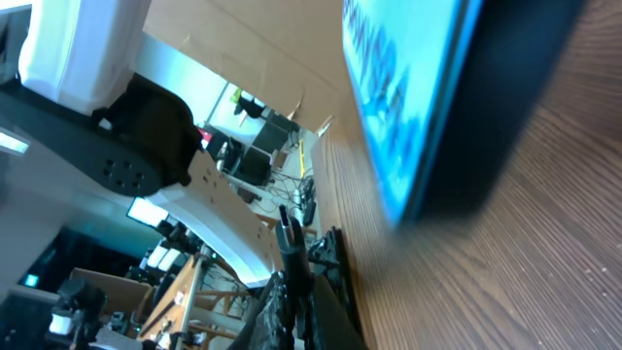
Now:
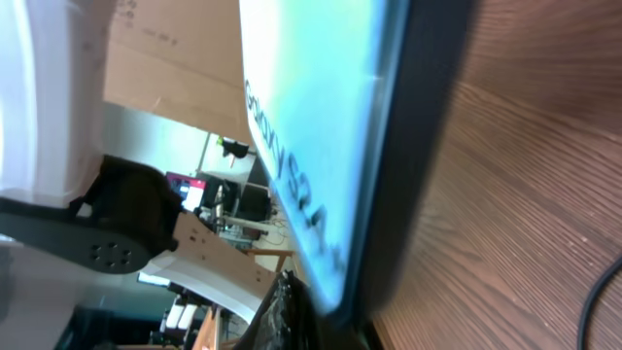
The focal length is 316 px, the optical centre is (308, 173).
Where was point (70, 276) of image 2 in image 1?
[62, 196]
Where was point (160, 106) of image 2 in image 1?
[188, 45]
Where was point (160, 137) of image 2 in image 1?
[176, 80]
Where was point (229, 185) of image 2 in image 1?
[234, 143]
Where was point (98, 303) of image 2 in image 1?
[84, 228]
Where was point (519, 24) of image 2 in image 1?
[590, 37]
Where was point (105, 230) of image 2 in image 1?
[122, 149]
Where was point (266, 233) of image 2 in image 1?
[260, 199]
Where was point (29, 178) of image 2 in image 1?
[59, 74]
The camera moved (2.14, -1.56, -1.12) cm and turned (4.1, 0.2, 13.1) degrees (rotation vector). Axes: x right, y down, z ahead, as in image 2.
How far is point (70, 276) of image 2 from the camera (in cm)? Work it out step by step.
Match in image 1: (62, 196)
Lens distortion: small
With the camera's turn undone = (62, 196) rotated by (-4.1, -0.2, -13.1) degrees = (71, 275)
Disparity in x = 71 - 70 = 1 px, too small to triangulate
Depth by eye ≈ 365.5 cm
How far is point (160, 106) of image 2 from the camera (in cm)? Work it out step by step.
Match in image 1: (188, 45)
Lens distortion: small
With the camera's turn undone = (188, 45) rotated by (-4.1, -0.2, -13.1) degrees = (167, 100)
Disparity in x = 167 - 160 = 7 px, too small to triangulate
Depth by eye ≈ 81.5 cm
